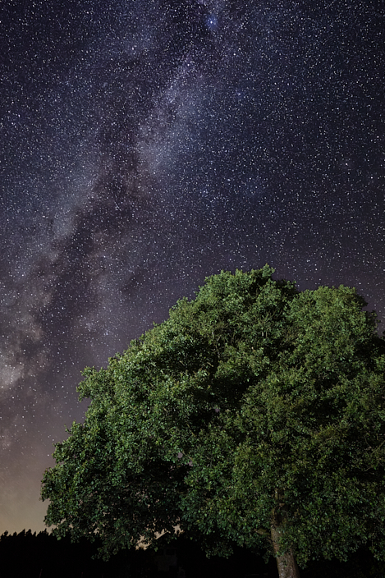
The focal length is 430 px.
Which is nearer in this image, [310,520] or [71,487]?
[310,520]

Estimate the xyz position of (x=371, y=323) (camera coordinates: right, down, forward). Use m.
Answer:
(8.24, 1.64, 19.59)

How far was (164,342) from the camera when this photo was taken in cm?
2053

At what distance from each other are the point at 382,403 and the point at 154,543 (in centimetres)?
1210

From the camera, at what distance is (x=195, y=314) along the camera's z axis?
22417 mm

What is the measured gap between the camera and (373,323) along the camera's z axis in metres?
19.6

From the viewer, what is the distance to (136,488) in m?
19.4

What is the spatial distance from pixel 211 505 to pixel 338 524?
16.1ft

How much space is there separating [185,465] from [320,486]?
673cm

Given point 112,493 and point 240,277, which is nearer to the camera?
point 112,493

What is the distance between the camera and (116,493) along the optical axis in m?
19.0

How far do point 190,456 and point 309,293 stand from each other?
9962mm

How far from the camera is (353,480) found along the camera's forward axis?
15.7m

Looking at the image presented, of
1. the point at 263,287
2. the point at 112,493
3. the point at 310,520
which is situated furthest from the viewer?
the point at 263,287

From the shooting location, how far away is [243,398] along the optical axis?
19344mm

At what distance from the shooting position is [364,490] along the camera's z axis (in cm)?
1575

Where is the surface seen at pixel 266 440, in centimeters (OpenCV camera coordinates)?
(300, 617, 1748)

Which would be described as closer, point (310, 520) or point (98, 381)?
point (310, 520)

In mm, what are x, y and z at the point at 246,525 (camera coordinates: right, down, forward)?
(2119, 9219, 16883)

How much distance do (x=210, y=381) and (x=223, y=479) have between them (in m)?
4.26

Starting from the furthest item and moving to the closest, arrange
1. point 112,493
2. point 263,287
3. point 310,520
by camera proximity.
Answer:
point 263,287 > point 112,493 > point 310,520

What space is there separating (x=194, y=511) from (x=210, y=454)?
2667mm

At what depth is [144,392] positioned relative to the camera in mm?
19698
